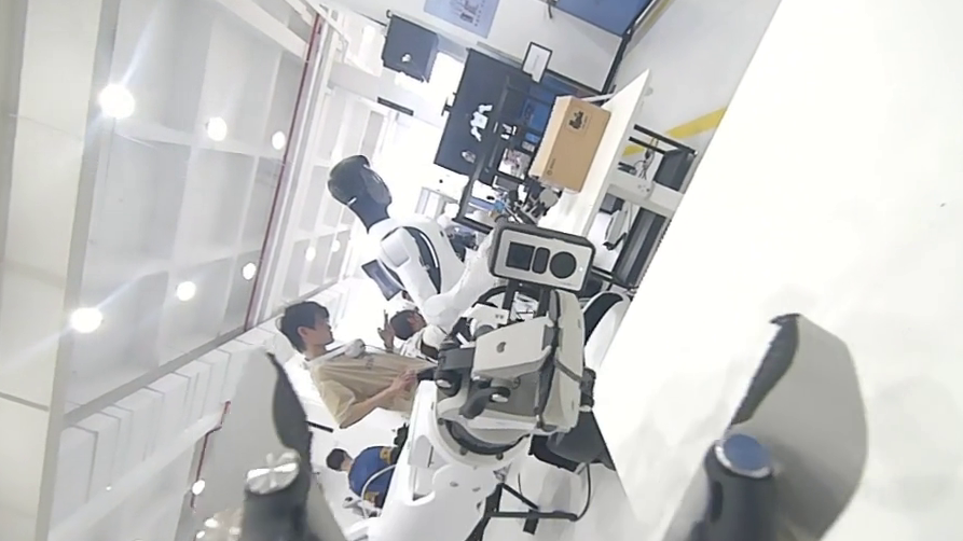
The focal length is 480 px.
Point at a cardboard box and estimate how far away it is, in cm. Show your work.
Location: (576, 126)
Edges: (553, 185), (585, 102)
Apparent size = sqrt((585 - 553)**2 + (185 - 102)**2) = 89 px
Actual size ~ 33.0 cm
Distance = focal length * actual size / apparent size = 480 * 33.0 / 89 = 178.0 cm
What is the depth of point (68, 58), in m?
2.783
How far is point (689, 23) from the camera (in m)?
3.301
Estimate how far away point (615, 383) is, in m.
0.592
